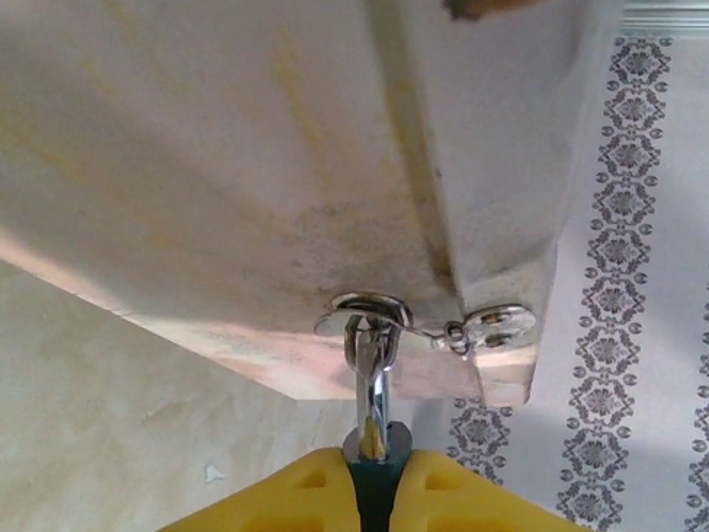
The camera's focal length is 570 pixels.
Relative to the camera, is the spot at (252,509) farther off than the spot at (481,320)? (yes/no)
=> No.
If I'm looking through this camera, how far away is the spot at (343,298)?
=> 9.6 centimetres.
How far does the spot at (571,228) sit from the spot at (343,298)?
=> 65.5 centimetres.
